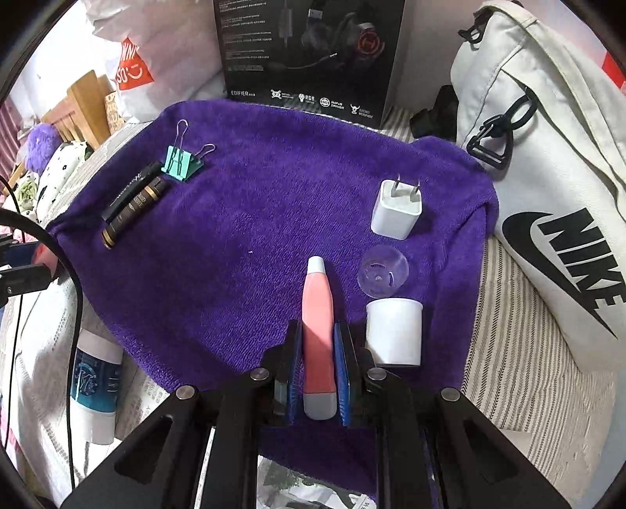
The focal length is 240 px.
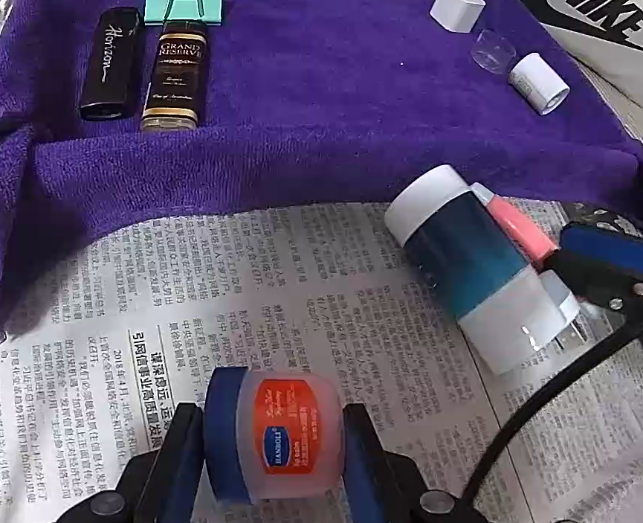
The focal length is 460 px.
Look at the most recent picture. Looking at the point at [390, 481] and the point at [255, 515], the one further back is the point at [255, 515].
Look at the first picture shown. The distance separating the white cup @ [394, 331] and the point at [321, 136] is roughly 158 mm.
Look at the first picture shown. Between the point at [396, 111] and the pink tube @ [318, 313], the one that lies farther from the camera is the point at [396, 111].
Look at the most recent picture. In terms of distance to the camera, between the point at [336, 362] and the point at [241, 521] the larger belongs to the point at [336, 362].
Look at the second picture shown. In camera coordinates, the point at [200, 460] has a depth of 103 mm.
